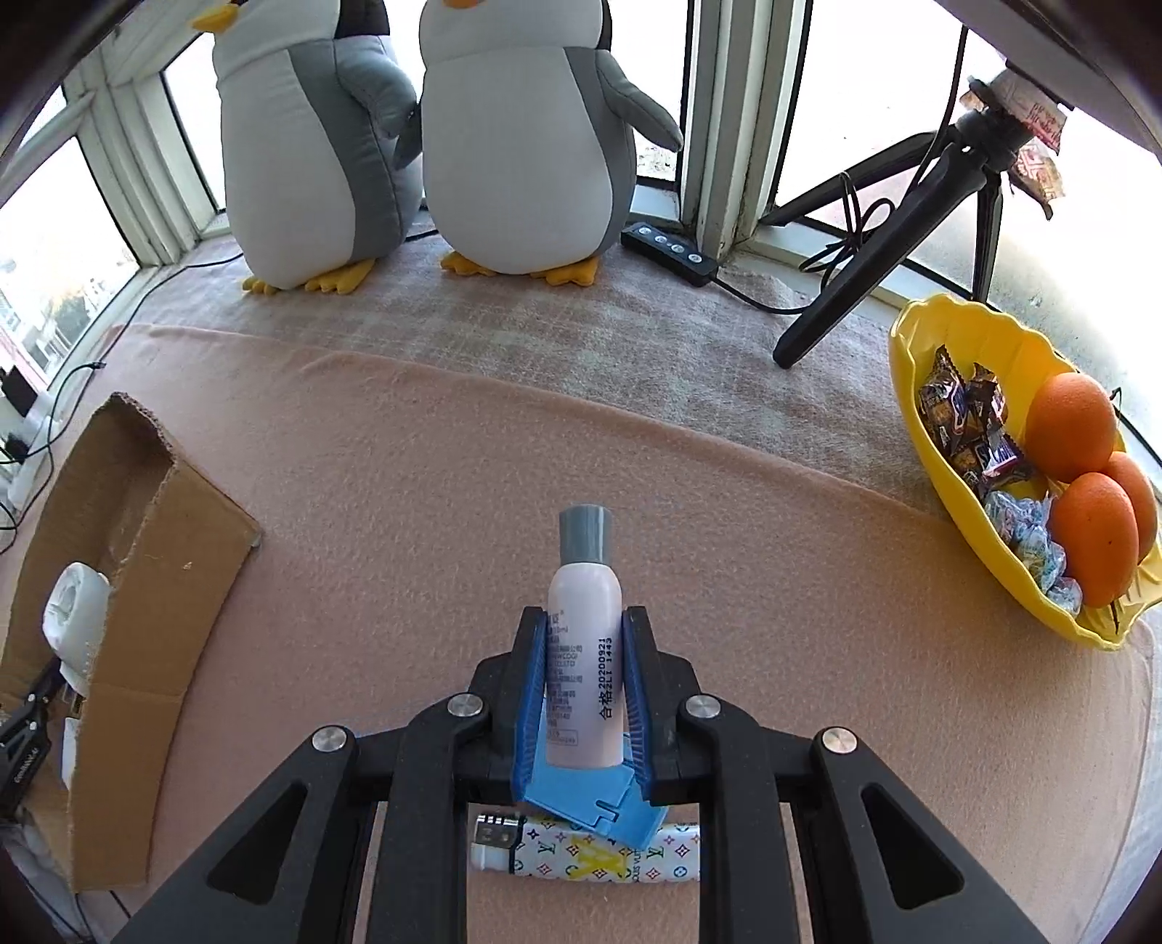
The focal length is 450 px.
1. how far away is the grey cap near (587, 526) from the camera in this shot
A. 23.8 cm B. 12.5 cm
B.
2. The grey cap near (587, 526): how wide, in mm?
14 mm
